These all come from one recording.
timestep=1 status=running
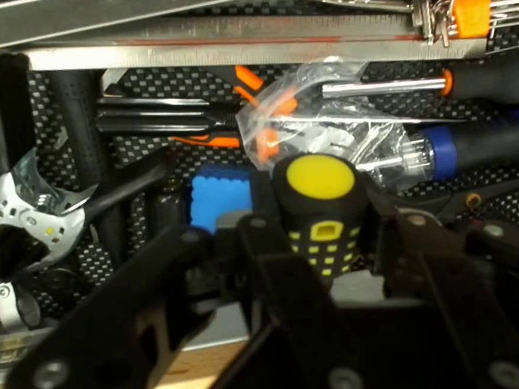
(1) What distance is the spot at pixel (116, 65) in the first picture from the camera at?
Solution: 28.2 cm
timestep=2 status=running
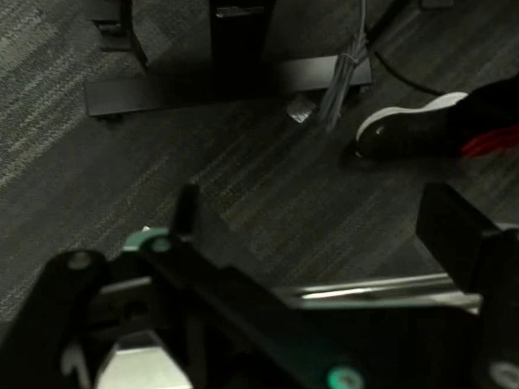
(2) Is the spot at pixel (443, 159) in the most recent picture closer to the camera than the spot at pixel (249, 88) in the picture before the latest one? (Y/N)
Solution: N
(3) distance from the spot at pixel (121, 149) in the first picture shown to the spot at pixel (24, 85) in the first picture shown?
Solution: 8.5 cm
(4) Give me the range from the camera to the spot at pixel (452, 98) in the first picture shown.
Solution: 32.7 cm
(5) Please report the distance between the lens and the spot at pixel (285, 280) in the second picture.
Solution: 102.3 cm
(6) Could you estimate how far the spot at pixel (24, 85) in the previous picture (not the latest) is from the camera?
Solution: 27.0 cm
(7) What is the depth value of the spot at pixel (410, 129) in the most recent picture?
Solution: 96.0 cm
